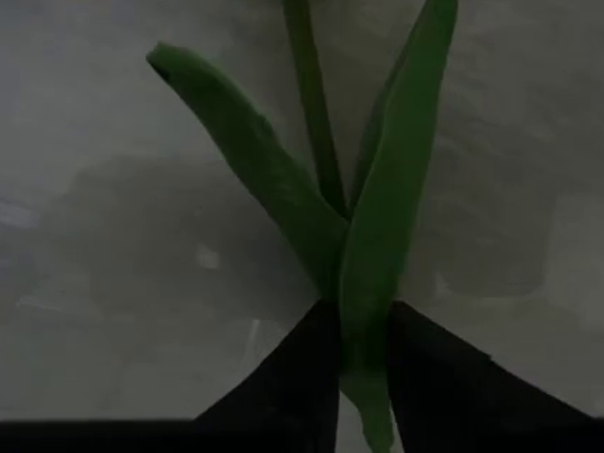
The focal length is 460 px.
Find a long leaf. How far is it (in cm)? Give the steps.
Pixel: (274, 177)
Opposite edges: (176, 47), (338, 263)
Apparent size = sqrt((338 - 176)^2 + (263 - 47)^2) = 270 px
Physical size: about 5.7 cm
Distance from the camera = focal length * physical size / apparent size = 460 * 5.7 / 270 = 9.7 cm
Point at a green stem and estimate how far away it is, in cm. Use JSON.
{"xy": [296, 5], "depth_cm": 9.4}
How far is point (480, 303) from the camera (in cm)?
11.6
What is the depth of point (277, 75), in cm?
9.8
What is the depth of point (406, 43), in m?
0.096
